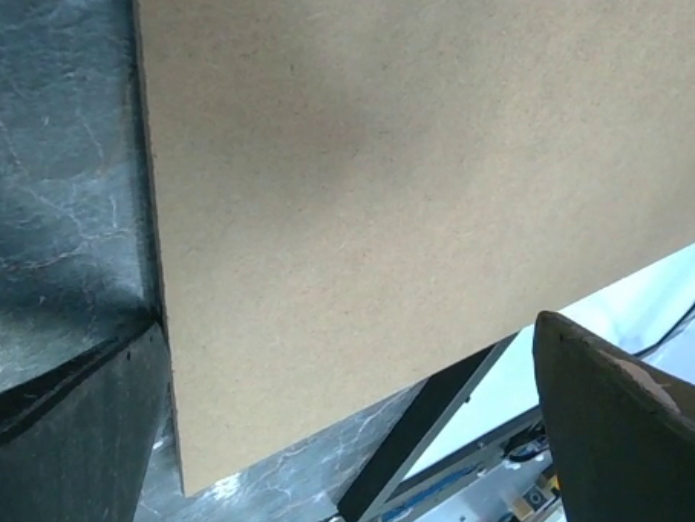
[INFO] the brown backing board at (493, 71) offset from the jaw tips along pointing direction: 4.2 cm
